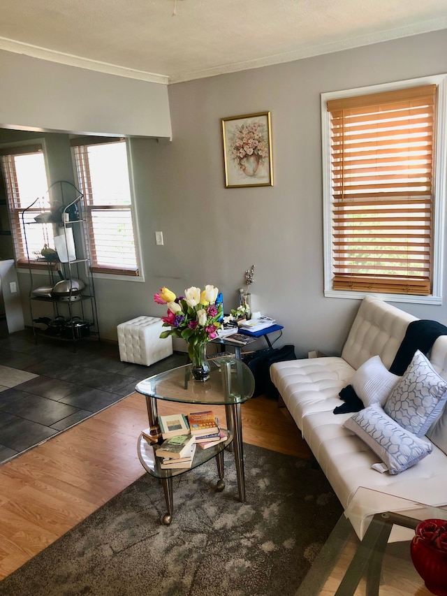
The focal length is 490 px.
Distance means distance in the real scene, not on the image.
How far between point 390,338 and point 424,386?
767 mm

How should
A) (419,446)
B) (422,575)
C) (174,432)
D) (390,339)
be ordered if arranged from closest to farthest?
(422,575) → (419,446) → (174,432) → (390,339)

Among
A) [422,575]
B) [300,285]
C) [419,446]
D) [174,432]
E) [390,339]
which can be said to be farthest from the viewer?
[300,285]

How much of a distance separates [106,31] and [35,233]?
128 inches

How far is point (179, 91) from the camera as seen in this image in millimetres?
4152

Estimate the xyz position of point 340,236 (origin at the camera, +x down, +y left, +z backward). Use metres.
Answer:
(-0.46, -0.87, -3.62)

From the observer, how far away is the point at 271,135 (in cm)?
376

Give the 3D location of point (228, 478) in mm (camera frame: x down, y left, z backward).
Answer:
(1025, -30, -2764)

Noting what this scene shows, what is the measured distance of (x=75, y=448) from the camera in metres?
3.18

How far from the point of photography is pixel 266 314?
4.12 meters

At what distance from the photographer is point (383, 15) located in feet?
9.29

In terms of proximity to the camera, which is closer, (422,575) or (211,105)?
(422,575)

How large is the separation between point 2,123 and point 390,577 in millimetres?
3068

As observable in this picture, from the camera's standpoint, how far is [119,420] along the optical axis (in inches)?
139

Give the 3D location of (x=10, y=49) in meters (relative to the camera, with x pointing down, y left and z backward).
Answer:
(-1.50, 1.29, -2.96)

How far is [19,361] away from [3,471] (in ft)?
6.74

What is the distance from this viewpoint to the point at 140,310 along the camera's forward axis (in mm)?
4941

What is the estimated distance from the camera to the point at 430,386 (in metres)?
2.21

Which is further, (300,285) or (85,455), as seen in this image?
(300,285)

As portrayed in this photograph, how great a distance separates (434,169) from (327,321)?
1.33 m

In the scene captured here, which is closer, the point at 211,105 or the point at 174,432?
the point at 174,432

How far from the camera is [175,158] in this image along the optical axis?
432 centimetres

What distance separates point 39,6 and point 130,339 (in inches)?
109
